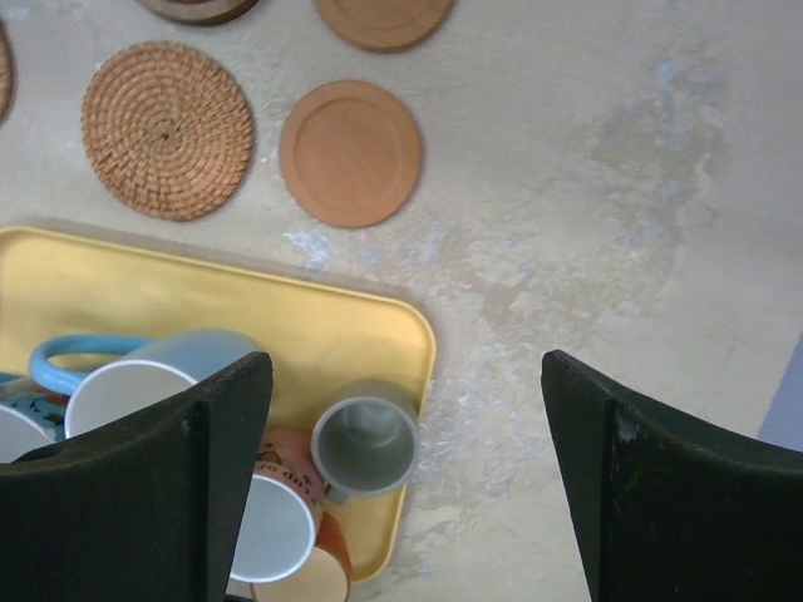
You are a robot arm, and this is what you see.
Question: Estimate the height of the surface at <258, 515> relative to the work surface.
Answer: Around 78 millimeters

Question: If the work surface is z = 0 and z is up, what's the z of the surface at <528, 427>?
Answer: Around 0 millimeters

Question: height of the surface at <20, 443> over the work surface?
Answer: Around 106 millimeters

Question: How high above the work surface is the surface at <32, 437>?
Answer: Around 107 millimeters

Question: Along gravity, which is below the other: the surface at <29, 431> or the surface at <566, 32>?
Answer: The surface at <566, 32>

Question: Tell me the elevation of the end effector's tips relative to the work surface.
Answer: Around 188 millimeters

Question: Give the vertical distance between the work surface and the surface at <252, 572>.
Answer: Around 89 millimeters

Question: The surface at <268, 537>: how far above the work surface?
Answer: Around 80 millimeters

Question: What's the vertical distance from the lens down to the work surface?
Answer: Around 331 millimeters

